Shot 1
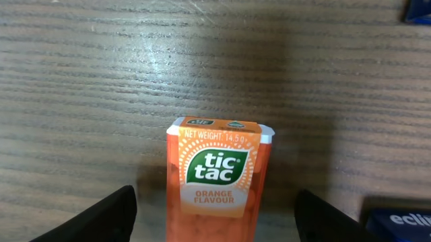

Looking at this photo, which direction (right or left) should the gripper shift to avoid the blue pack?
Left.

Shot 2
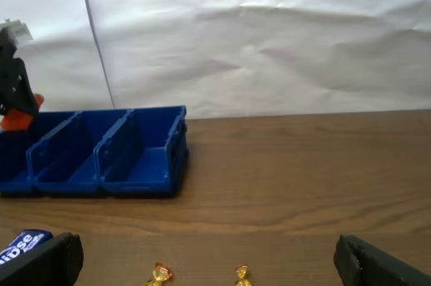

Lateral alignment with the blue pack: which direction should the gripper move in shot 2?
Left.

